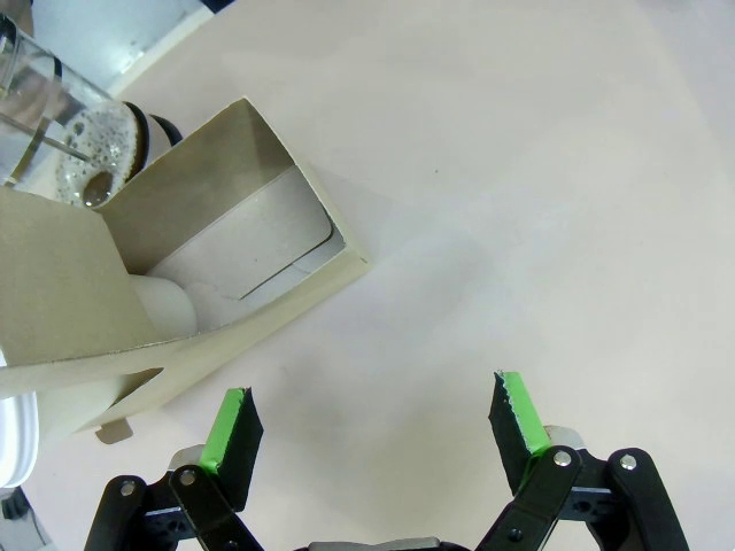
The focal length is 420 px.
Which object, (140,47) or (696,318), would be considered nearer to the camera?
(696,318)

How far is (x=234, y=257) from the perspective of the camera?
256 millimetres

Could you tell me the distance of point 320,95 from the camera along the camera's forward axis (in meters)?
0.257

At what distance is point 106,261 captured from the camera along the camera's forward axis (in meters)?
0.155

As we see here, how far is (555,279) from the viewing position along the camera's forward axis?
22.8 cm

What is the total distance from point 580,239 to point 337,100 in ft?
0.582

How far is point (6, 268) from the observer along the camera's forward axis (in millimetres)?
93

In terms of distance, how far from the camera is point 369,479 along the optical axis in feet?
0.766

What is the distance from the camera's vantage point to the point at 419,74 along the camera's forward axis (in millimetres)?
249

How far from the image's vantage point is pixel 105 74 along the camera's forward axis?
1.396 m

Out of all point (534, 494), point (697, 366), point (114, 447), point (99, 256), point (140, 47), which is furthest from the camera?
point (140, 47)

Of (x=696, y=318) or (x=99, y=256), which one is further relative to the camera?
(x=696, y=318)

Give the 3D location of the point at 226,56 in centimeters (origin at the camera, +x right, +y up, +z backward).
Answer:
(-10.6, 17.0, -27.1)

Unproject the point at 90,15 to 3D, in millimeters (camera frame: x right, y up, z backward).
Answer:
(-1373, 1319, -1418)

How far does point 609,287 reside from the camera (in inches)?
8.75

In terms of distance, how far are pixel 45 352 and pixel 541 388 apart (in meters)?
0.238

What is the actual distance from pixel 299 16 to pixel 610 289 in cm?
28.7

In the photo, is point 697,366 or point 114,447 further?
point 114,447

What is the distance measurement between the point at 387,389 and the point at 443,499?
7.8cm

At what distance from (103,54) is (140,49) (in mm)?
239

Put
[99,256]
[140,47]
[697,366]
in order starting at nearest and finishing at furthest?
[99,256]
[697,366]
[140,47]

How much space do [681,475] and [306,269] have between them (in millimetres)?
291

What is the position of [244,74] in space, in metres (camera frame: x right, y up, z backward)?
(-0.089, 0.150, -0.267)
